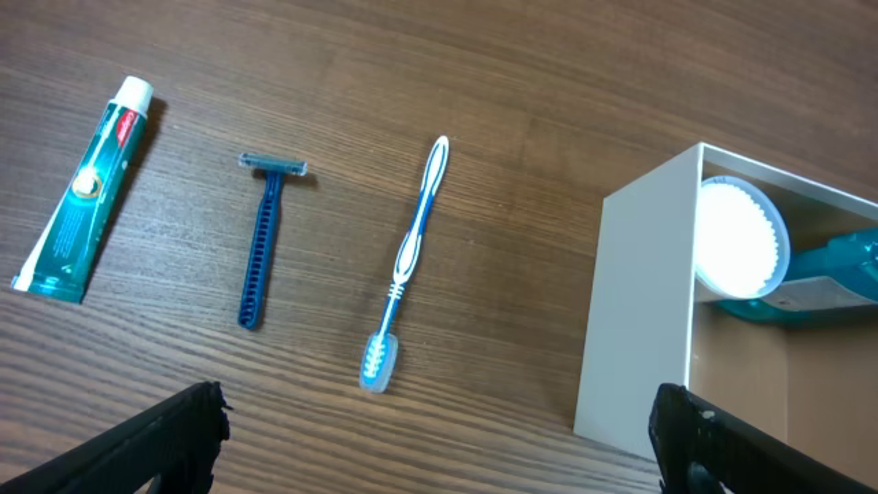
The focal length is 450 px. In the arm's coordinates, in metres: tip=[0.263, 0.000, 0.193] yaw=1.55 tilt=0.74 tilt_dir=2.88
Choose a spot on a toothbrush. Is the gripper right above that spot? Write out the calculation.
Toothbrush: pixel (382, 347)
Going straight down, the gripper lands at: (373, 378)
Offset right in the picture ~ 0.004 m
Offset up in the picture ~ 0.018 m
Picture right, in the arm's axes = (cos(yaw), sin(yaw)) = (cos(1.55), sin(1.55)) = (0.021, 1.000)
Picture up, in the arm's axes = (-sin(yaw), cos(yaw)) = (-1.000, 0.021)
Move = offset right * picture right + offset up * picture up = 0.004 * (0.021, 1.000) + 0.018 * (-1.000, 0.021) = (-0.018, 0.004) m
Goal = tip + move = (0.263, 0.000) + (-0.018, 0.004) = (0.245, 0.004) m
Distance to move = sqrt((-0.018)**2 + 0.004**2) = 0.018 m
Lined up (within 0.02 m)? 0.018 < 0.02, so yes
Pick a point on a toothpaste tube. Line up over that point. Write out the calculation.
Toothpaste tube: pixel (52, 276)
Going straight down, the gripper lands at: (373, 378)
Offset right in the picture ~ -0.189 m
Offset up in the picture ~ 0.056 m
Picture right, in the arm's axes = (cos(yaw), sin(yaw)) = (cos(1.55), sin(1.55)) = (0.021, 1.000)
Picture up, in the arm's axes = (-sin(yaw), cos(yaw)) = (-1.000, 0.021)
Move = offset right * picture right + offset up * picture up = -0.189 * (0.021, 1.000) + 0.056 * (-1.000, 0.021) = (-0.060, -0.188) m
Goal = tip + move = (0.263, 0.000) + (-0.060, -0.188) = (0.203, -0.188) m
Distance to move = sqrt((-0.060)**2 + (-0.188)**2) = 0.197 m
Lined up already (within 0.02 m)? 0.197 >= 0.02, so no
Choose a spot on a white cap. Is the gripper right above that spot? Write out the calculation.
White cap: pixel (132, 98)
Going straight down, the gripper lands at: (373, 378)
Offset right in the picture ~ -0.161 m
Offset up in the picture ~ 0.170 m
Picture right, in the arm's axes = (cos(yaw), sin(yaw)) = (cos(1.55), sin(1.55)) = (0.021, 1.000)
Picture up, in the arm's axes = (-sin(yaw), cos(yaw)) = (-1.000, 0.021)
Move = offset right * picture right + offset up * picture up = -0.161 * (0.021, 1.000) + 0.170 * (-1.000, 0.021) = (-0.173, -0.157) m
Goal = tip + move = (0.263, 0.000) + (-0.173, -0.157) = (0.090, -0.157) m
Distance to move = sqrt((-0.173)**2 + (-0.157)**2) = 0.234 m
Lined up (within 0.02 m)? 0.234 >= 0.02, so no
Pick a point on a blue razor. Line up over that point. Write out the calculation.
Blue razor: pixel (279, 166)
Going straight down, the gripper lands at: (373, 378)
Offset right in the picture ~ -0.068 m
Offset up in the picture ~ 0.135 m
Picture right, in the arm's axes = (cos(yaw), sin(yaw)) = (cos(1.55), sin(1.55)) = (0.021, 1.000)
Picture up, in the arm's axes = (-sin(yaw), cos(yaw)) = (-1.000, 0.021)
Move = offset right * picture right + offset up * picture up = -0.068 * (0.021, 1.000) + 0.135 * (-1.000, 0.021) = (-0.136, -0.065) m
Goal = tip + move = (0.263, 0.000) + (-0.136, -0.065) = (0.127, -0.065) m
Distance to move = sqrt((-0.136)**2 + (-0.065)**2) = 0.151 m
Lined up already (within 0.02 m)? 0.151 >= 0.02, so no
